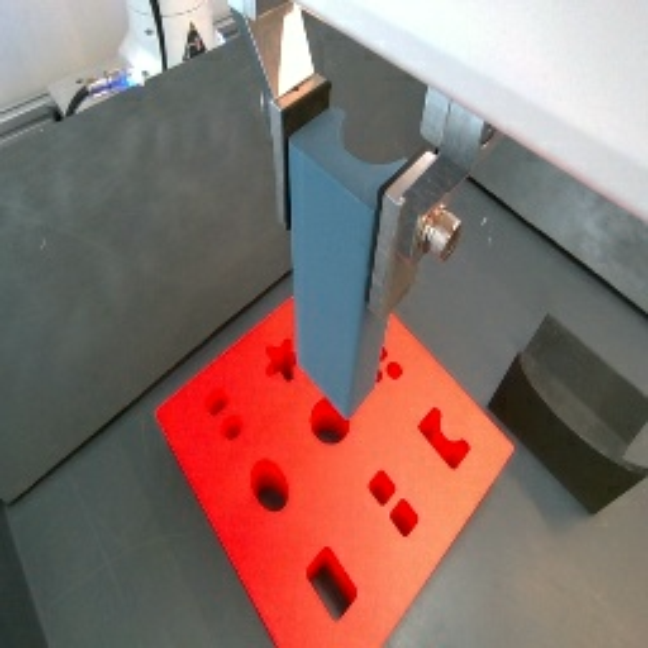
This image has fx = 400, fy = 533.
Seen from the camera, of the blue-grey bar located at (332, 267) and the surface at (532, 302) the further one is the surface at (532, 302).
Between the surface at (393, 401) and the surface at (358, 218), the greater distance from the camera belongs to the surface at (393, 401).
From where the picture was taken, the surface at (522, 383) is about 0.369 metres away.
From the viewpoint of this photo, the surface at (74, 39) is 0.638 metres away.
